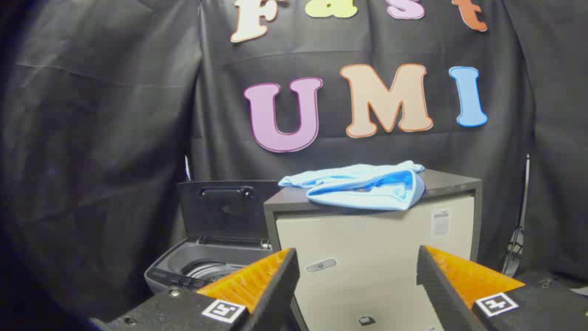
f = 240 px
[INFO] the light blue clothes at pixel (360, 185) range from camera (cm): 36.8
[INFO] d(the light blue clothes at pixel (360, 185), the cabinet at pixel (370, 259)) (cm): 14.6
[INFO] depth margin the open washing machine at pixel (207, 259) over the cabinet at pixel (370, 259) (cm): 29.1
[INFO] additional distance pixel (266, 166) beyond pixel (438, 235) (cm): 53.7
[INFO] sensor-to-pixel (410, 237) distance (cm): 34.9
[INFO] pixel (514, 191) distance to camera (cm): 75.2
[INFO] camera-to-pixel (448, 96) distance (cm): 74.9
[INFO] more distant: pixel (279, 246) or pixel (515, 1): pixel (515, 1)
